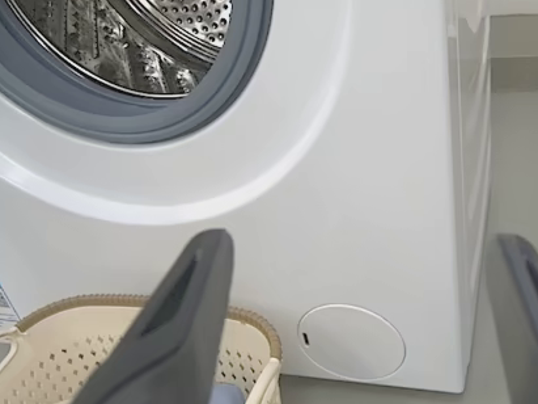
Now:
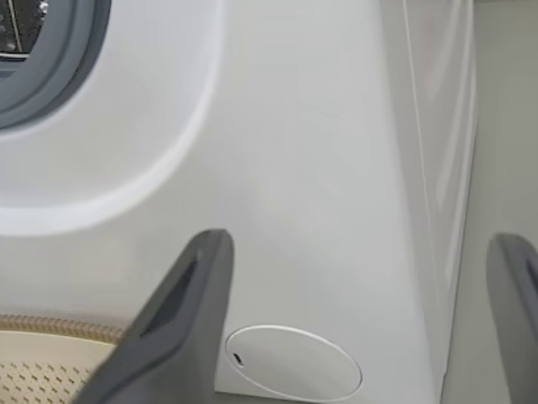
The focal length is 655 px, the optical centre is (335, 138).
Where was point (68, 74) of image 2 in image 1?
[219, 103]
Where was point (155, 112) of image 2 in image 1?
[278, 131]
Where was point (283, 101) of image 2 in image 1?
[375, 122]
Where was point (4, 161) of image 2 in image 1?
[150, 169]
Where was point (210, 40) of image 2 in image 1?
[329, 79]
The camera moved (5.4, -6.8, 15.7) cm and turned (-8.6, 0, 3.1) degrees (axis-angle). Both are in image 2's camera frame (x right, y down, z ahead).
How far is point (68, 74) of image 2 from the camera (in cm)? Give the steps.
In image 1: (219, 103)
Lens distortion: small
Without the rotation = (219, 103) rotated by (8.6, 0, -3.1) degrees = (212, 9)
Parallax in x = 212 - 68 = 144 px
Pixels from centre = 212 - 335 = -123 px
Depth = (focal length · move right - pixels from centre · move ahead) / parallax = (655 · 5.4 - (-123) · 15.7) / 144 = (3537 - (-1931.1)) / 144 = 5468.1 / 144 = 38.0 cm
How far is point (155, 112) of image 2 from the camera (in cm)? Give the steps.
In image 1: (278, 131)
Lens distortion: small
Without the rotation = (278, 131) rotated by (8.6, 0, -3.1) degrees = (274, 35)
Parallax in x = 274 - 155 = 119 px
Pixels from centre = 274 - 335 = -61 px
Depth = (focal length · move right - pixels from centre · move ahead) / parallax = (655 · 5.4 - (-61) · 15.7) / 119 = (3537 - (-957.7)) / 119 = 4494.7 / 119 = 37.8 cm
